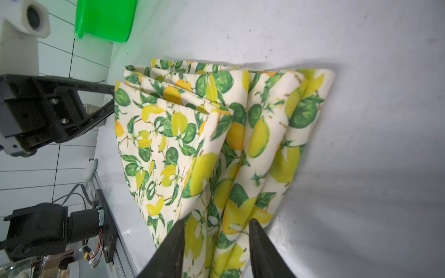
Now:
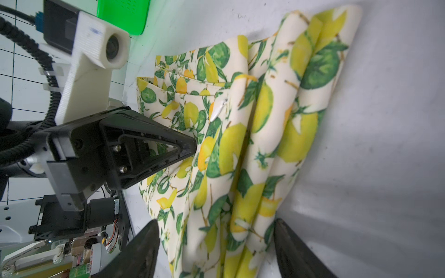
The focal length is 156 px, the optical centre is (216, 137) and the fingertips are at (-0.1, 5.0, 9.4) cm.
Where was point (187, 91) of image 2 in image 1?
[181, 102]
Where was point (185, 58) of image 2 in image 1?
[182, 67]
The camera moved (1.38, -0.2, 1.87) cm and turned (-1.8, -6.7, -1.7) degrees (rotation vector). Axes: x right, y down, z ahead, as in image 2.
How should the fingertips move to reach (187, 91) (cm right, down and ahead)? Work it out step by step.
In image 1: (181, 102)
Lens distortion: small
With the camera's turn undone = (181, 102) rotated by (1.8, 6.7, 1.7) degrees = (201, 97)
Parallax in x = 201 - 187 = 14 px
Pixels from centre = 201 - 216 = -15 px
Depth = (focal length * move right - pixels from centre * move ahead) / parallax = (156 * 1.38 - (-15) * 1.87) / 14 = (215.28 - (-28.05)) / 14 = 243.33 / 14 = 17.4 cm
Right of the camera ≈ -3.3 cm
Down from the camera ≈ -4.9 cm
From the fingertips = (right, down, depth) - fingertips = (-3.3, -4.9, 17.4) - (-0.1, 5.0, 9.4) = (-3.2, -9.9, 8.0) cm
Between the fingers? no
